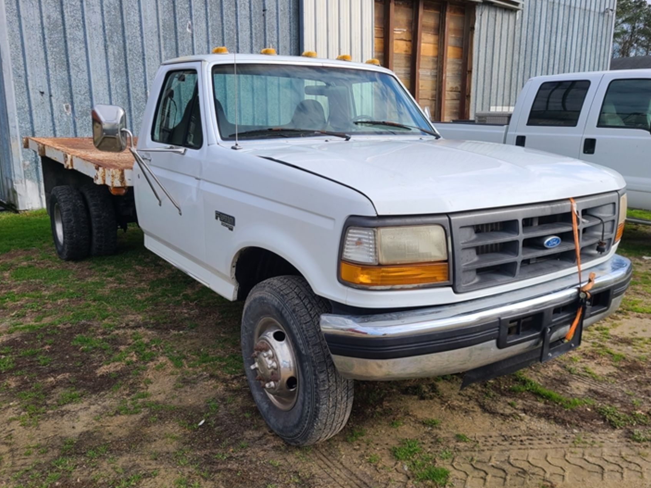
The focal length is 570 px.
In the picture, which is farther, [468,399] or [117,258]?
[117,258]

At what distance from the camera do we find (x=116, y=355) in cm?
395

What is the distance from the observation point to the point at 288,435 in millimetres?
2830

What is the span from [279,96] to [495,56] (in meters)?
11.0

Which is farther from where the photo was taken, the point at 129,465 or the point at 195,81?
the point at 195,81

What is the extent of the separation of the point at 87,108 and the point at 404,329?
7.83m

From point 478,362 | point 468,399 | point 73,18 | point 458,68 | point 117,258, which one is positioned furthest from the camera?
point 458,68

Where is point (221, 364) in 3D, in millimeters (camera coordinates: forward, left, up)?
(3797, 691, -800)

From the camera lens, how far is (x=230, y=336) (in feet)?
14.0

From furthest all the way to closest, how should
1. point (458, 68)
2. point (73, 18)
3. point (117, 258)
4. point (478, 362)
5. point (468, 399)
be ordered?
point (458, 68) → point (73, 18) → point (117, 258) → point (468, 399) → point (478, 362)

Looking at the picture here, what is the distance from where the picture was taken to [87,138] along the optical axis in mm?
7250

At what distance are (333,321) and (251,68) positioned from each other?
2.15 m

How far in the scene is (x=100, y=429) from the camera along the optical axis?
304 centimetres

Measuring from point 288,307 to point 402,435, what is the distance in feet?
3.13

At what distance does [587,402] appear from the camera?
10.7ft

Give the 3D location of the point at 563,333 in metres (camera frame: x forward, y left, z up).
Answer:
(2.77, -1.15, -0.43)

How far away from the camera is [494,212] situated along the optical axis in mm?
2511

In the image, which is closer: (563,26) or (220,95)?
(220,95)

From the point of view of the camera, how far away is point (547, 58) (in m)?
14.3

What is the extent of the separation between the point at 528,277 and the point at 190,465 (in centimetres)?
182

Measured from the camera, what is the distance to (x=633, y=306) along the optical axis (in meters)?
4.81

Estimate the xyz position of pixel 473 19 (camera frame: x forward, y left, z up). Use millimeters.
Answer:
(12870, -3302, 5016)

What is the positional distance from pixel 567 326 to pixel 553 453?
626mm
